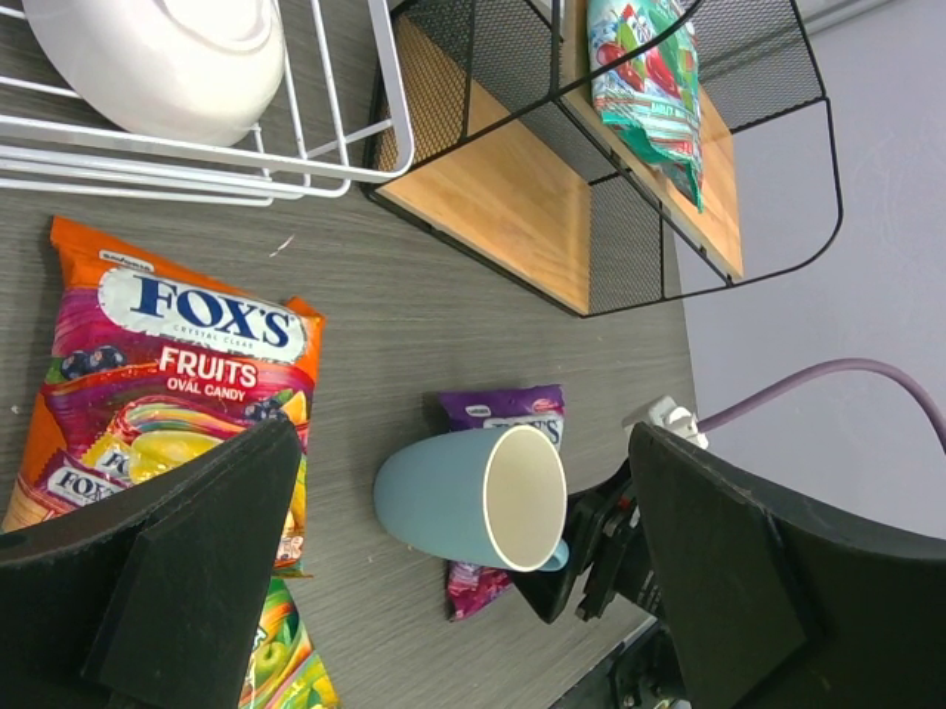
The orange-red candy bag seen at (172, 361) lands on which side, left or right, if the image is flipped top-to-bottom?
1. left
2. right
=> 1. left
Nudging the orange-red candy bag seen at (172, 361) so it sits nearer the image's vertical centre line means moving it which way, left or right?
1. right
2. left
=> 1. right
